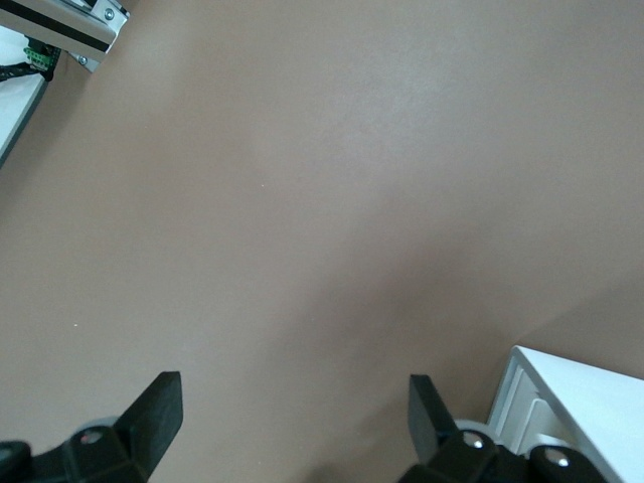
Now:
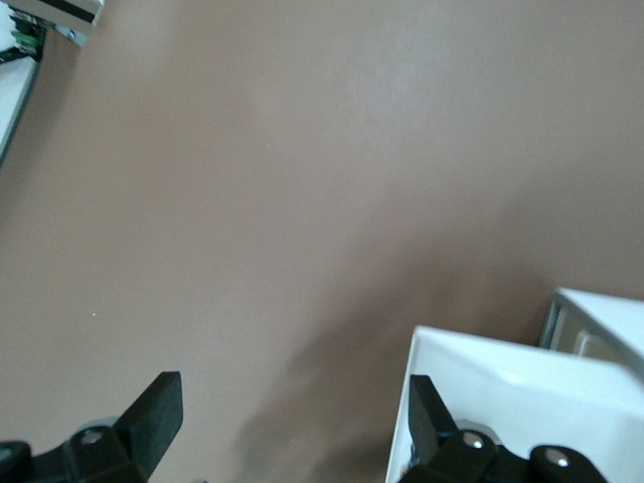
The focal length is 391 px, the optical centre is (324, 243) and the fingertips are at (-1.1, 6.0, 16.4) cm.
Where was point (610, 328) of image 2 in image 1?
[555, 395]
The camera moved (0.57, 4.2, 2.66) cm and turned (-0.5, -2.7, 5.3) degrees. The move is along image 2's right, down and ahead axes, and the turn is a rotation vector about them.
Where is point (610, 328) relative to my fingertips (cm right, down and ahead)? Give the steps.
In image 1: (555, 395)
Lens distortion: small
Corrected for the turn = (555, 395) rotated by (0.5, 2.7, -5.3) degrees = (593, 372)
Parallax in y = 372 - 328 = 44 px
Pixels from centre = 372 - 243 = 129 px
Depth = (focal length × move down - pixels from centre × move ahead) / parallax = (391 × 4.2 - 129 × 2.66) / 44 = (1642.2 - 343.14) / 44 = 1299.06 / 44 = 29.5 cm
Right of the camera ≈ 21.9 cm
Down from the camera ≈ 6.5 cm
Offset = (right, down, depth) - fingertips = (21.9, 6.5, 29.5) - (-1.1, 6.0, 16.4) = (23.0, 0.5, 13.1) cm
Would the fingertips close on that exact spot? no
